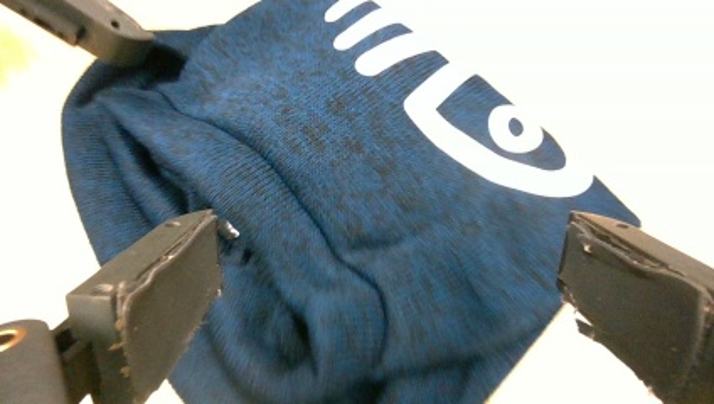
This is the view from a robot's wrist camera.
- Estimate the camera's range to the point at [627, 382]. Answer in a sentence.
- The camera depth at the point at [627, 382] is 14.2cm.
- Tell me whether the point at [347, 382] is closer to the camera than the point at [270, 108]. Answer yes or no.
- Yes
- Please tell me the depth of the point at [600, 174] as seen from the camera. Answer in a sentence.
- The estimated depth of the point at [600, 174] from the camera is 18.6cm.
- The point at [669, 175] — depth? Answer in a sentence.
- The camera sees the point at [669, 175] at a depth of 18.6cm.
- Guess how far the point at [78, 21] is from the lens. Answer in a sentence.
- The photo places the point at [78, 21] at a depth of 13.4cm.
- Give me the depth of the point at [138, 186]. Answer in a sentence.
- From the viewpoint of this photo, the point at [138, 186] is 16.6cm away.
